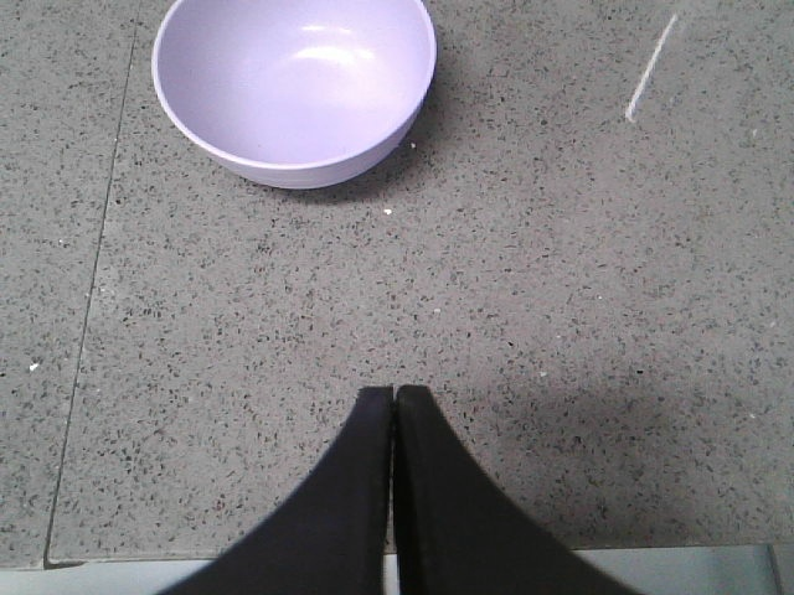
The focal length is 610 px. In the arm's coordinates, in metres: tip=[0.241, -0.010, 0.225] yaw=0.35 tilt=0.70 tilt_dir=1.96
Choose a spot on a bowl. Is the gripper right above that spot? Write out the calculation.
Bowl: pixel (294, 86)
Spot straight below the gripper: (398, 463)
Error right in the picture ≈ -0.060 m
Error up in the picture ≈ 0.201 m
Picture right, in the arm's axes = (cos(yaw), sin(yaw)) = (cos(0.35), sin(0.35)) = (0.939, 0.343)
Picture up, in the arm's axes = (-sin(yaw), cos(yaw)) = (-0.343, 0.939)
Move = error right × picture right + error up × picture up = -0.060 × (0.939, 0.343) + 0.201 × (-0.343, 0.939) = (-0.125, 0.168) m
Goal = tip + move = (0.241, -0.010) + (-0.125, 0.168) = (0.116, 0.158) m
Length of the move = √((-0.125)² + 0.168²) = 0.209 m
Lined up (within 0.02 m)? 0.209 ≥ 0.02, so no
